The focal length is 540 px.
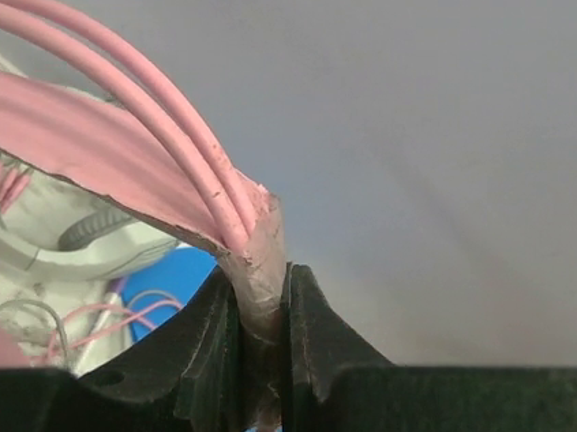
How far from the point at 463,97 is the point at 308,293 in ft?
1.297

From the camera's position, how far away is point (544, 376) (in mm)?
34

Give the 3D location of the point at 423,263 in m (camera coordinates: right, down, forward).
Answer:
(0.157, 0.055, 0.621)

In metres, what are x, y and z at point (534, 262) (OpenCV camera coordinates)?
(0.267, 0.050, 0.579)

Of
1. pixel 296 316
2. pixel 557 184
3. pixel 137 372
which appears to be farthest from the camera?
pixel 557 184

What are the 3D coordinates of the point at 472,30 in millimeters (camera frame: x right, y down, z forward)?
(146, -147, 419)

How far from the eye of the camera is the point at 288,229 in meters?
0.635

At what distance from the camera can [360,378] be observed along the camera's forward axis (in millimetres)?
33

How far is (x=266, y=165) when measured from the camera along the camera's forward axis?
0.571m

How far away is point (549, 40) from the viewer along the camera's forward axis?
40.8cm

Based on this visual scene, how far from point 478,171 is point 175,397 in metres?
0.495

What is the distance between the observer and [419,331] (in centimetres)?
72.0

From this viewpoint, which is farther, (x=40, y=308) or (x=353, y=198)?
(x=353, y=198)

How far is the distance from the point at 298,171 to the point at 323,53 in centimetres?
14.0

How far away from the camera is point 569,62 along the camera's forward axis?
1.363 ft

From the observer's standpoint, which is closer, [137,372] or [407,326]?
[137,372]

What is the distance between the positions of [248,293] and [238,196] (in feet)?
0.067

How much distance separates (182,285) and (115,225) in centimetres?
15.2

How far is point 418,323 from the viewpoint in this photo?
2.322 feet

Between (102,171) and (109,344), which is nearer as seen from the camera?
(102,171)

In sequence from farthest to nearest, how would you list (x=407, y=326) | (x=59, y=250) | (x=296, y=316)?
(x=407, y=326) → (x=59, y=250) → (x=296, y=316)

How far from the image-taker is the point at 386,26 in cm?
43.4

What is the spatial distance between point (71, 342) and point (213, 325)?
433 millimetres
